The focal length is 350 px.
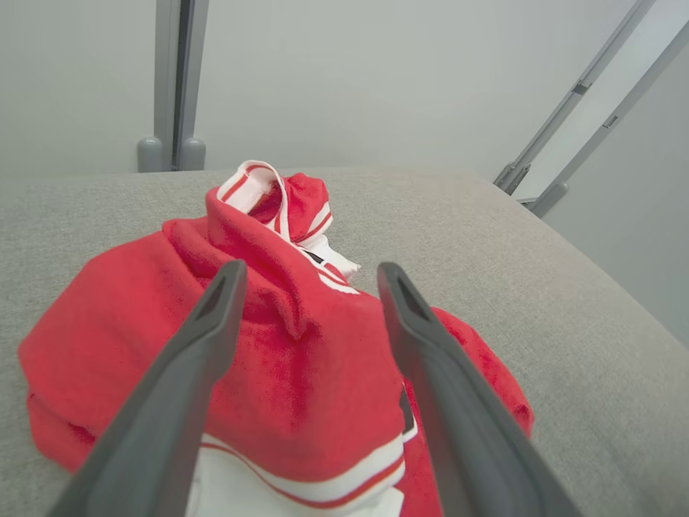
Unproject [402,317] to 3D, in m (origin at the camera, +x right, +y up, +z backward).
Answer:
(0.013, -0.014, -0.084)

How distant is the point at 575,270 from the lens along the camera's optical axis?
45.1 cm

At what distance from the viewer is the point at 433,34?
26.28 inches

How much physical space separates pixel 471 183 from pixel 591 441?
38.1 cm

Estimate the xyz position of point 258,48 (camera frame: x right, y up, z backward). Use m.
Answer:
(-0.133, 0.325, -0.525)

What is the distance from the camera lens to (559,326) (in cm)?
34.5

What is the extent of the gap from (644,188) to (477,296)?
1.021 meters

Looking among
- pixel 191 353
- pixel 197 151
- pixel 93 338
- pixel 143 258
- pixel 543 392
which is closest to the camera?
pixel 191 353

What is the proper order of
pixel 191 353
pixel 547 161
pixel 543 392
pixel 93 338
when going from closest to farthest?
1. pixel 191 353
2. pixel 93 338
3. pixel 543 392
4. pixel 547 161

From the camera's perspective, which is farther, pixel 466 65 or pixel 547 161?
pixel 547 161

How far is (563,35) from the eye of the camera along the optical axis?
85.2 centimetres

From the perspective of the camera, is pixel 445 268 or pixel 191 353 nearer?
pixel 191 353

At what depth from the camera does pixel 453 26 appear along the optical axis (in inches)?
26.75

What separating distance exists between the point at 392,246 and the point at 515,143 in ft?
3.143

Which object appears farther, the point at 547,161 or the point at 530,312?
the point at 547,161

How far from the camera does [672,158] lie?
942mm

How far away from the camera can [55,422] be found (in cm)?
12.8

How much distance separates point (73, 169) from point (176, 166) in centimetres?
15.4

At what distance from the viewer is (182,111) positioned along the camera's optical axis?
1.766 feet

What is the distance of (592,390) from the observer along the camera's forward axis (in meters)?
0.300

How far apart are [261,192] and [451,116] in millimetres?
786

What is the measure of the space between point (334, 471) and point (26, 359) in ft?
0.427

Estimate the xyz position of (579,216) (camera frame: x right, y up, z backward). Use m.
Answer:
(0.757, 0.136, -1.168)
